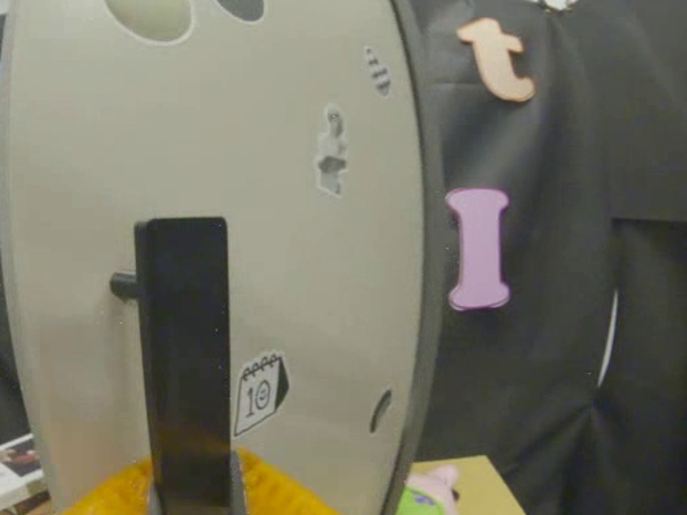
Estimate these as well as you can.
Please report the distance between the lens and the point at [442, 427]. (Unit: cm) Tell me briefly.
The distance between the lens and the point at [442, 427] is 85 cm.
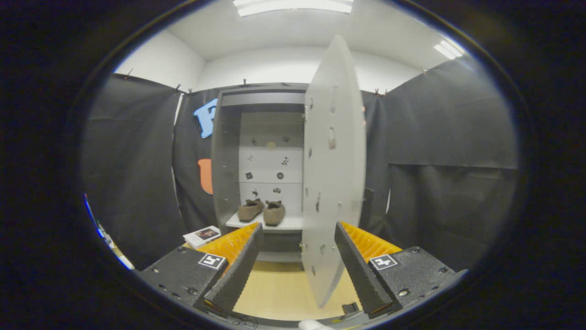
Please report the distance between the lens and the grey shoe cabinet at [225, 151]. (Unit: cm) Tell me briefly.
The distance between the lens and the grey shoe cabinet at [225, 151] is 60 cm.
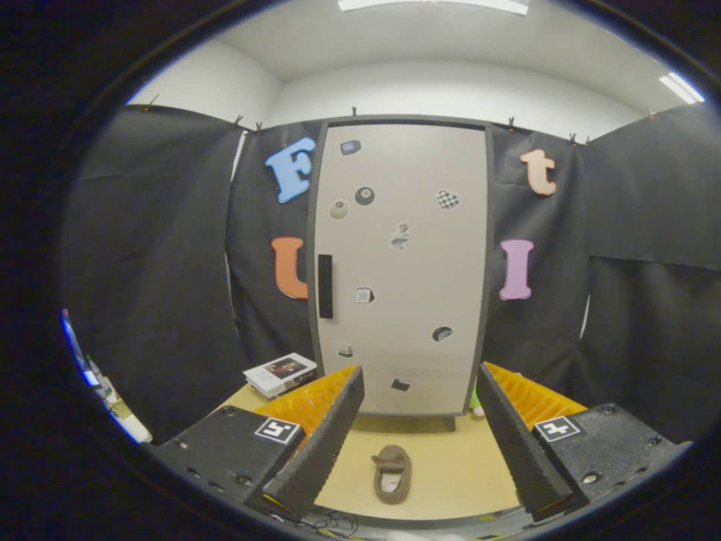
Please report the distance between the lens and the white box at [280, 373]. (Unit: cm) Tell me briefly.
The distance between the lens and the white box at [280, 373] is 76 cm.
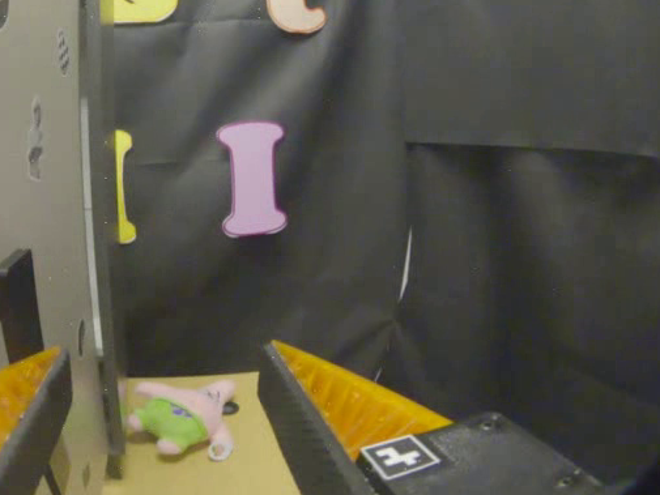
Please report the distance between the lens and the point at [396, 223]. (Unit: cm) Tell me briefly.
The distance between the lens and the point at [396, 223] is 120 cm.
